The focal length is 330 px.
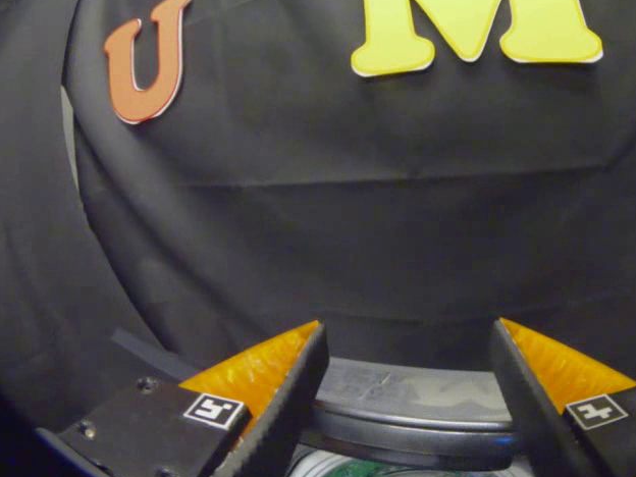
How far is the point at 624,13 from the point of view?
154 mm

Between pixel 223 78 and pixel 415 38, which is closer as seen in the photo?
pixel 415 38

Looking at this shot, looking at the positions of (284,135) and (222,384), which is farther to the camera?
(284,135)

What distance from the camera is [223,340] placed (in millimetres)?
692

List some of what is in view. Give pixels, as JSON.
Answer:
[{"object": "round washing machine", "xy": [413, 415]}]

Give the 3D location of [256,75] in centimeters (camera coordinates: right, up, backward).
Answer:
(-9.1, 22.5, -36.9)

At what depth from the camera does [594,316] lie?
0.350 m

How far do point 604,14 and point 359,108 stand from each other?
1.023 feet

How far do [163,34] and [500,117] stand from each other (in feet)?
1.690

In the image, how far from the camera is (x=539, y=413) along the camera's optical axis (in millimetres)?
69

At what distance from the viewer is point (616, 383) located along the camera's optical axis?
64mm

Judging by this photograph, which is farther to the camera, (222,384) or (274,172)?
(274,172)

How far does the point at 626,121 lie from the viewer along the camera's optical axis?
224mm

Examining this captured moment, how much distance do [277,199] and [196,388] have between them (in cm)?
37.2

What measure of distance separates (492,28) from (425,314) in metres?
0.428

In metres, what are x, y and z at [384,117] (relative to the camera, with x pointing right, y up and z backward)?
(0.067, 0.150, -0.335)

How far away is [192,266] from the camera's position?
0.608 m

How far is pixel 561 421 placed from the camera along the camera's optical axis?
0.193 ft
